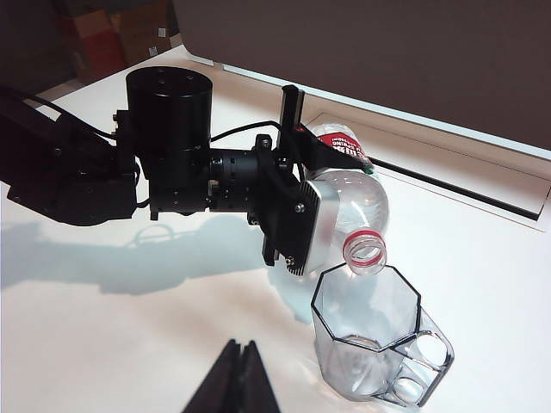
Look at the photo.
**Between the spot at (133,46) and the bottle seen at (362,202), what's the distance? Roughly is fine.**
~270 cm

**distance camera the bottle seen at (362,202)
Roughly is fine.**
~31 cm

**Is the gap between the camera and the spot at (133,247) smaller than 30 cm? Answer yes or no.**
no

**Taking 200 cm as the threshold, is the spot at (133,46) beyond it from the camera? Answer yes or no.**
yes

**What depth does the camera see the spot at (301,71) at? Roughly is fine.**
~76 cm

